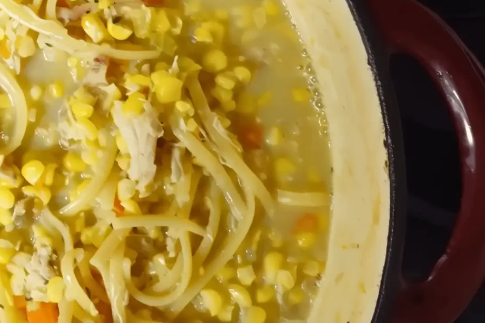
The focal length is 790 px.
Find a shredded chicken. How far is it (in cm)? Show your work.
Position in the image: (139, 143)
Endpoints: (121, 102), (147, 194)
Span in pixels = √((147 - 121)² + (194 - 102)²) = 96 px
Physical span ≈ 3.0 cm
Depth = focal length · physical span / span in pixels = 790 · 3.0 / 96 = 24.7 cm
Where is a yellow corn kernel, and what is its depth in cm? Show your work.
Position in the image: (166, 86)
Endpoints: (155, 72), (177, 100)
Span in pixels = √((177 - 155)² + (100 - 72)²) = 36 px
Physical span ≈ 1.1 cm
Depth = focal length · physical span / span in pixels = 790 · 1.1 / 36 = 24.1 cm
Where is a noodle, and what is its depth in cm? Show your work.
Position in the image: (228, 147)
Endpoints: (187, 83), (270, 214)
Span in pixels = √((270 - 187)² + (214 - 83)²) = 155 px
Physical span ≈ 5.0 cm
Depth = focal length · physical span / span in pixels = 790 · 5.0 / 155 = 25.5 cm
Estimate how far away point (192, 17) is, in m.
0.265
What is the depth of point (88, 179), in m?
0.261
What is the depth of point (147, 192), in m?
0.253
